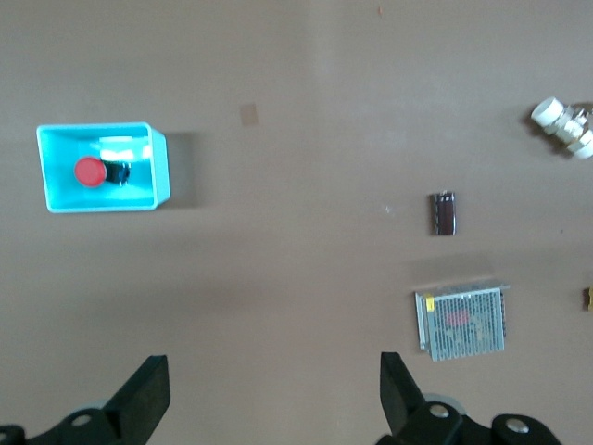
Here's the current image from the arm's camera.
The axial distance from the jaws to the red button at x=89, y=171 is 294 millimeters.
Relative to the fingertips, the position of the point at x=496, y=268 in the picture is higher.
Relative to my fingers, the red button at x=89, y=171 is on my left.
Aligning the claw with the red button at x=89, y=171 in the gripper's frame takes 254 millimeters to the left and 107 millimeters up.
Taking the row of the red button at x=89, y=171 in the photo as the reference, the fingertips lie below it.
